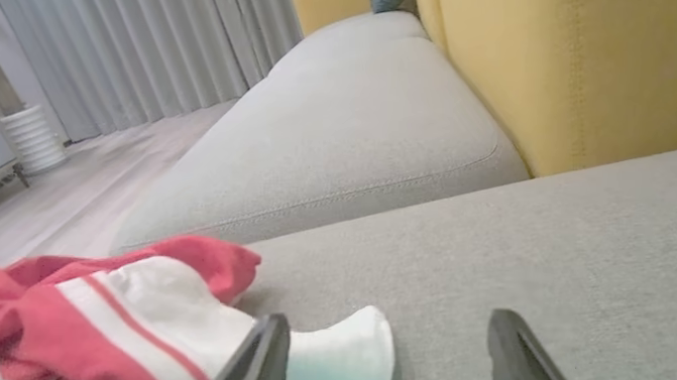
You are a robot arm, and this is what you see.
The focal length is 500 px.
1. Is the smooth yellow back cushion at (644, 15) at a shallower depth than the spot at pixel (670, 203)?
no
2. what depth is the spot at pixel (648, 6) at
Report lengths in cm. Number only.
44.2
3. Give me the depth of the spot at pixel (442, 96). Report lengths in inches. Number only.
31.7
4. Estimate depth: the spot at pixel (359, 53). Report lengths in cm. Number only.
135.1
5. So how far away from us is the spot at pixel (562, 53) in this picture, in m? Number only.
0.496
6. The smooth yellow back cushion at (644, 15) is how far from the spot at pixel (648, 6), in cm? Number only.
0.7
